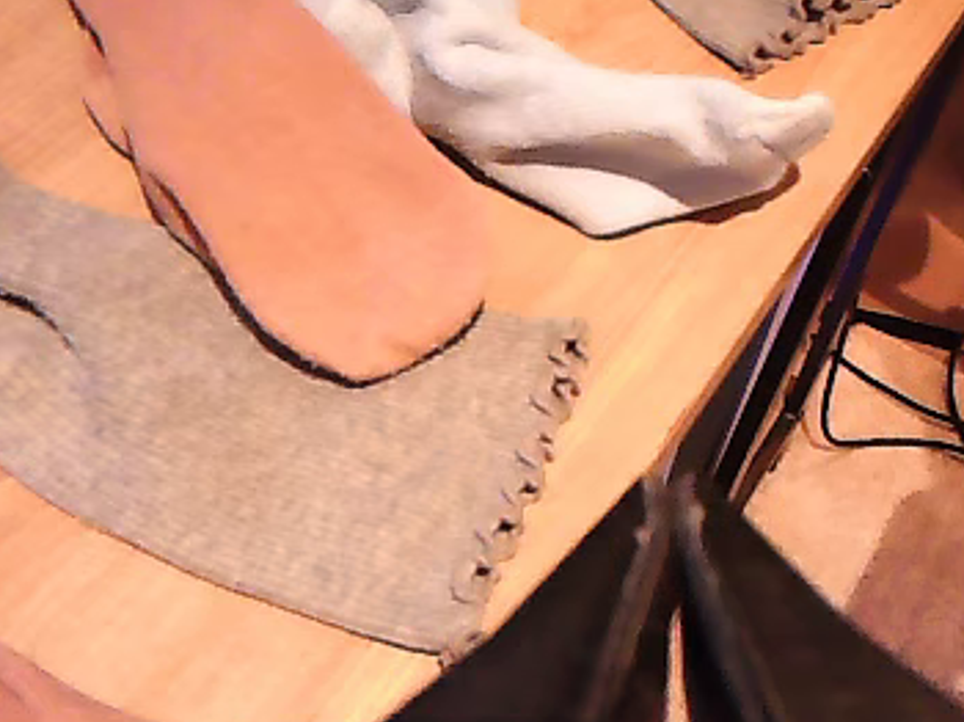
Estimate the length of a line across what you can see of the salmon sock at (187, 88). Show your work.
Physical span ≈ 5.5 cm
Endpoints: (125, 132), (301, 9)
Apparent span = sqrt((301 - 125)^2 + (132 - 9)^2) = 215 px
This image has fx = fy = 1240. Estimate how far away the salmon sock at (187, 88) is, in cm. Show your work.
Depth = focal length * physical span / apparent span = 1240 * 5.5 / 215 = 31.7 cm
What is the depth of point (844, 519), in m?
1.148
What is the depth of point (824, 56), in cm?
40.8
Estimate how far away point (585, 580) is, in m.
0.105
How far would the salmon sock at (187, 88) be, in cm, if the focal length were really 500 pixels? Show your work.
Depth = focal length * physical span / apparent span = 500 * 5.5 / 215 = 12.8 cm
